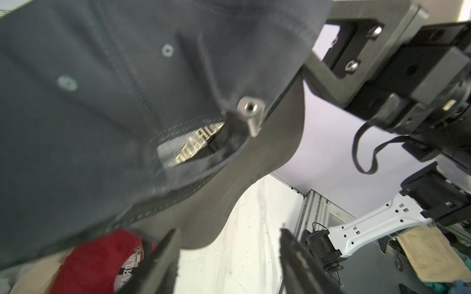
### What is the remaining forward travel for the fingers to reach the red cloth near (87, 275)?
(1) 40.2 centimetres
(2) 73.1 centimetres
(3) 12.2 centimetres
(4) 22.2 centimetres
(3) 12.2 centimetres

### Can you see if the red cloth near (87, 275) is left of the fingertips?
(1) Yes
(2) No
(1) Yes

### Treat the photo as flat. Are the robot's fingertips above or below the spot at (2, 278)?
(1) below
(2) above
(2) above

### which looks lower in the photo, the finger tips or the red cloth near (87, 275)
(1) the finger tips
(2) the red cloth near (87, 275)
(2) the red cloth near (87, 275)

